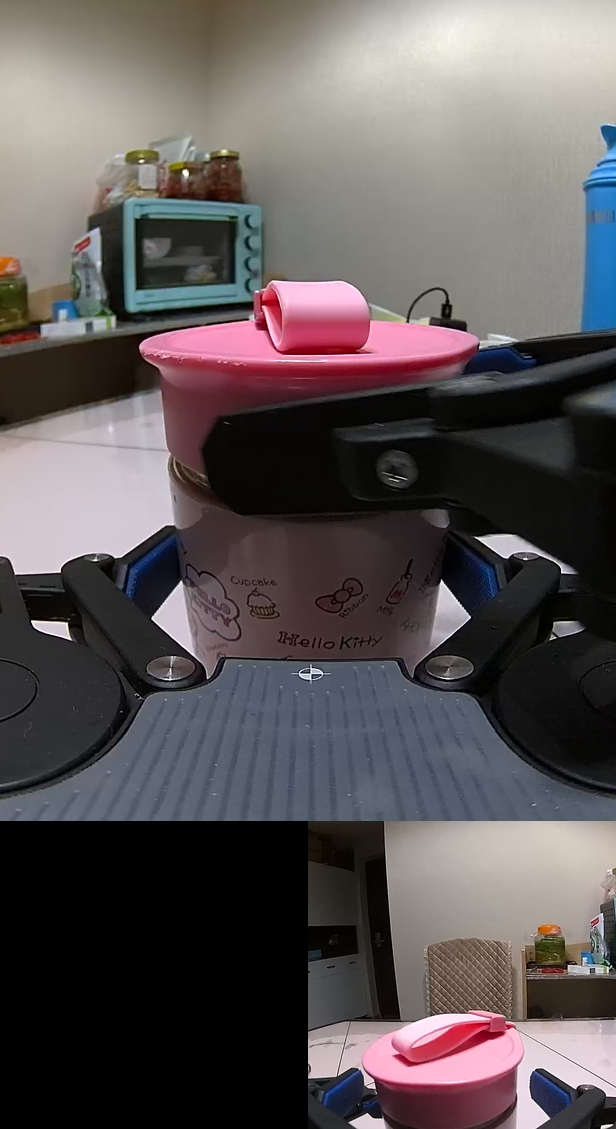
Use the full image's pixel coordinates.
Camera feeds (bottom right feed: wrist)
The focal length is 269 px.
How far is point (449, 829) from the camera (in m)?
1.270
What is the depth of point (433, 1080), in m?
0.114
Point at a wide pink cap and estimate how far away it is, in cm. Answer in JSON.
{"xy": [445, 1075], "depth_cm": 11.8}
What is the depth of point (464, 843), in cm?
127.5
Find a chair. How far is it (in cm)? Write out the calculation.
Location: (468, 978)
Edges: (425, 978), (512, 979)
Size in pixels = √((512 - 425)² + (979 - 978)²) = 87 px
Real size ≈ 43.0 cm
Distance from the camera = focal length × real size / size in pixels = 269 × 43.0 / 87 = 133.0 cm
